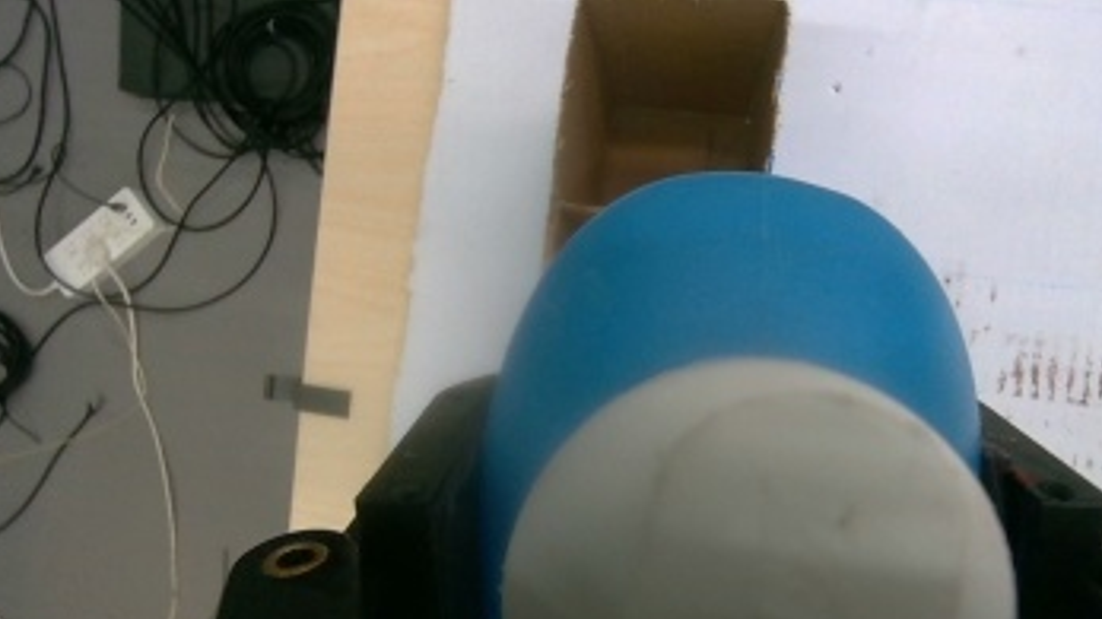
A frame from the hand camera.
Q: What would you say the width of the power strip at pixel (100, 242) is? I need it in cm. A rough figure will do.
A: Roughly 10 cm.
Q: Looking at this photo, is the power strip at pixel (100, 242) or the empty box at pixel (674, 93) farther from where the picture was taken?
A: The power strip is further.
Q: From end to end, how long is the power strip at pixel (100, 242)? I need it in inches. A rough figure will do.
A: Probably 8 in.
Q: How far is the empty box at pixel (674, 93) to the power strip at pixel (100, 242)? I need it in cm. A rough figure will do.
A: That's roughly 126 cm.
